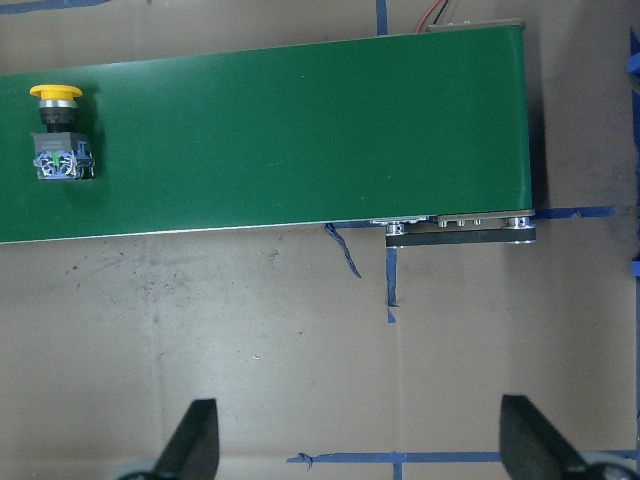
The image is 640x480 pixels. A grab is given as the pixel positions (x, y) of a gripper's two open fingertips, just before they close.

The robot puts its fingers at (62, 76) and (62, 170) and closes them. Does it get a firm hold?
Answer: No

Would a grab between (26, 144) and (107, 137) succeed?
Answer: Yes

